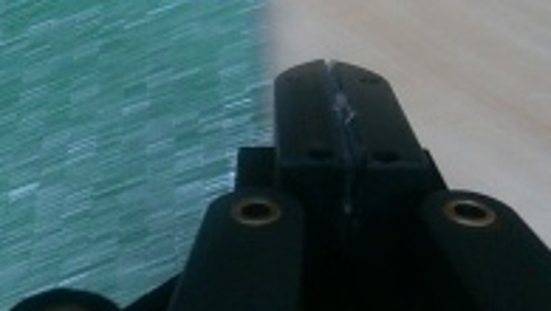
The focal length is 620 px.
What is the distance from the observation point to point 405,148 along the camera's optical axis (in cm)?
8.3

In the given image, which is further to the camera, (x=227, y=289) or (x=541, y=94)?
(x=541, y=94)

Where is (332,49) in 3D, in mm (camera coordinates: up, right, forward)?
(32, 17, 183)

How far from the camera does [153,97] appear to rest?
16.9 cm

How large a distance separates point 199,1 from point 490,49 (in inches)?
3.61

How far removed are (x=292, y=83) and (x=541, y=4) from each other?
134 millimetres

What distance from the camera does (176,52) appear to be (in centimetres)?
17.5

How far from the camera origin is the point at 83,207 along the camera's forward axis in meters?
0.154

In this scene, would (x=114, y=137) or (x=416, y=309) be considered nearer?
(x=416, y=309)

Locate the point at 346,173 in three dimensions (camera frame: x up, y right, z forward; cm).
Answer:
(-0.2, 0.9, 8.1)

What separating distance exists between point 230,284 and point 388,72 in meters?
0.131

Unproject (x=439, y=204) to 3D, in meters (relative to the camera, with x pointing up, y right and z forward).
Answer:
(-0.006, 0.020, 0.076)

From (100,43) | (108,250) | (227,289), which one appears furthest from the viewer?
(100,43)

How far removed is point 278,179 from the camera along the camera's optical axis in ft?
0.267

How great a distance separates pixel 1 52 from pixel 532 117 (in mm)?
154

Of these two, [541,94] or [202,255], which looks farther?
[541,94]

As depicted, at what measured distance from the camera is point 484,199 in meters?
0.077

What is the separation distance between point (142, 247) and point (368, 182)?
87 mm

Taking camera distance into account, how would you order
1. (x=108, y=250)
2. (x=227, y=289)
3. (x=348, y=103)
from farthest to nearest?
(x=108, y=250)
(x=348, y=103)
(x=227, y=289)

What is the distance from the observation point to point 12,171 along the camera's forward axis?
0.508 feet

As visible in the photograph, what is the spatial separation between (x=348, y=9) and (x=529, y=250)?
134 mm

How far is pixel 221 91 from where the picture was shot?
0.172 meters

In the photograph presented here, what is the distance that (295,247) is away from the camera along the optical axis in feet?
0.226
